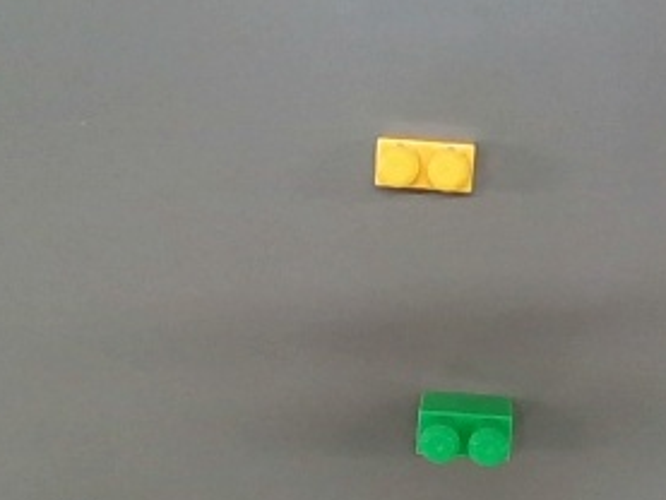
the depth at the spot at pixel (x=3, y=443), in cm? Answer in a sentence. Measured from the camera, the spot at pixel (x=3, y=443) is 71.5 centimetres away.
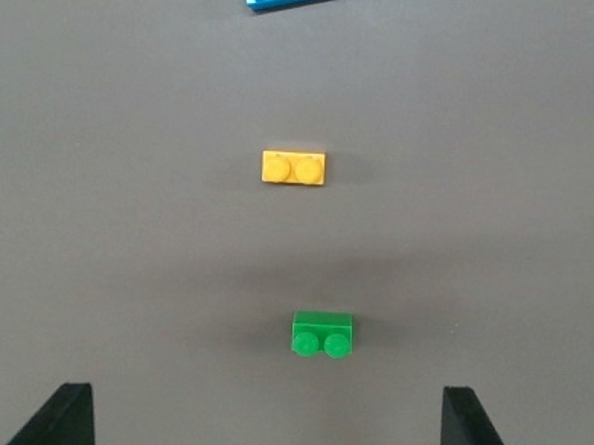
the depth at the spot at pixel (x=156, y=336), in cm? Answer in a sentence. Measured from the camera, the spot at pixel (x=156, y=336) is 68.1 centimetres away.
